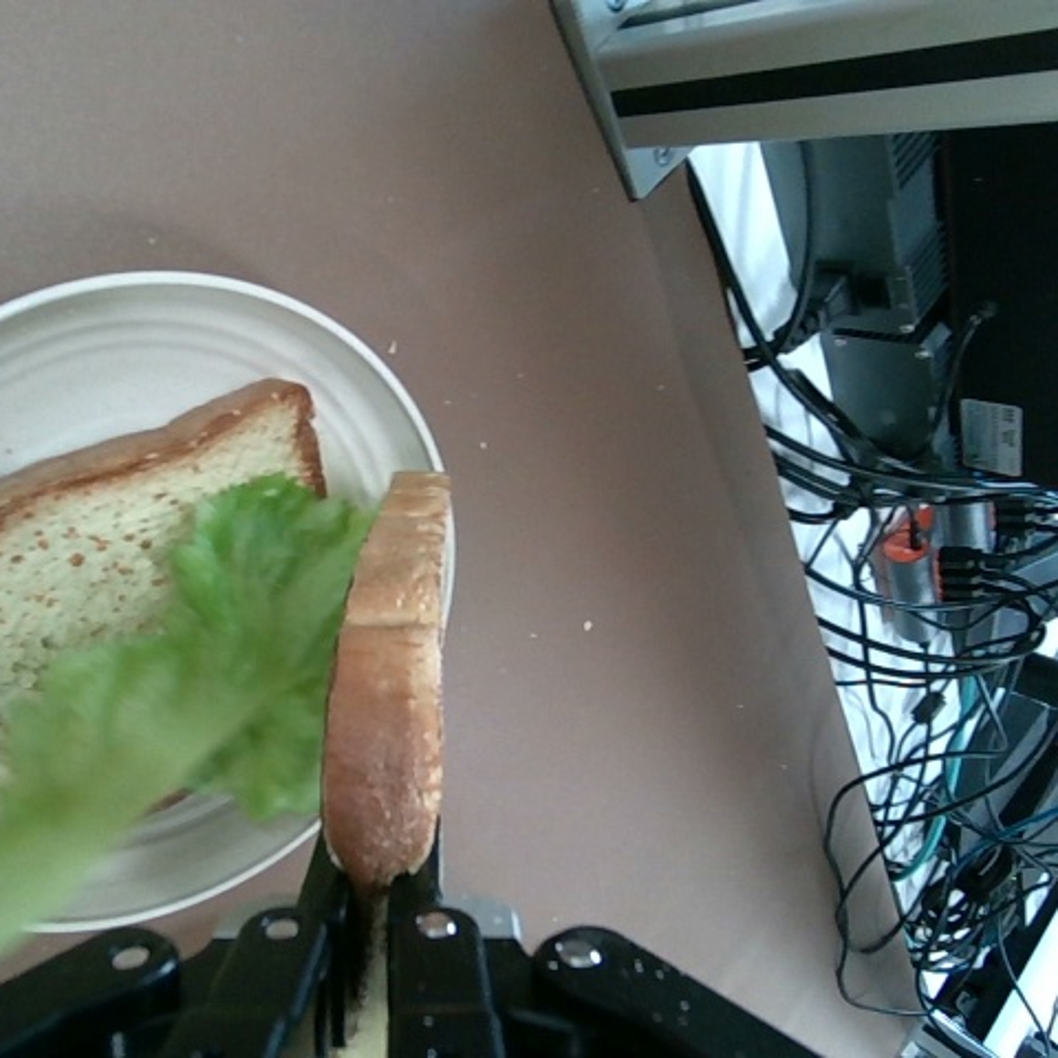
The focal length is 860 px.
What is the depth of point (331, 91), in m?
0.26
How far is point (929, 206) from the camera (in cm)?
39.2
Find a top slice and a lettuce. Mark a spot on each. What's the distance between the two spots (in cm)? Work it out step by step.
Top slice: pixel (386, 686), depth: about 13.5 cm
Lettuce: pixel (175, 686), depth: about 22.4 cm
Difference across the image: about 6.2 cm
Depth difference = 22.4 - 13.5 = 8.9 cm
Straight-line distance = sqrt(difference across the image^2 + depth difference^2) = sqrt(6.2^2 + 8.9^2) = 10.8 cm
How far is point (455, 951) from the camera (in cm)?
11.2
